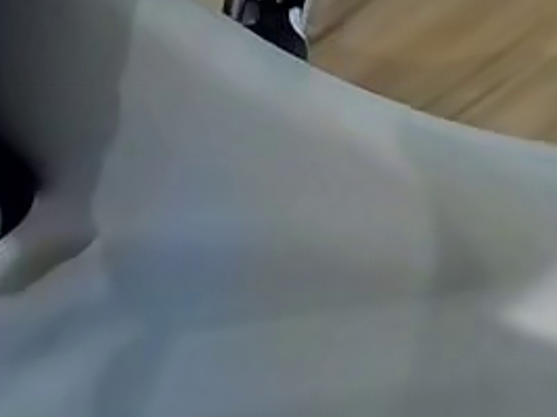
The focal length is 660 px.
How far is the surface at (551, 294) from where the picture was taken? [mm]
128 millimetres
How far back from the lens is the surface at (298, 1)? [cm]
12.7 centimetres
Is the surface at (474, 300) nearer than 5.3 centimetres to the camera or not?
No
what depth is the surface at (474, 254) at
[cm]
12.4 centimetres
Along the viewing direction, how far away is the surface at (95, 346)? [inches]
4.6 inches
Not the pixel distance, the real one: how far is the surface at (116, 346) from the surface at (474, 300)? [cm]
6.2 centimetres
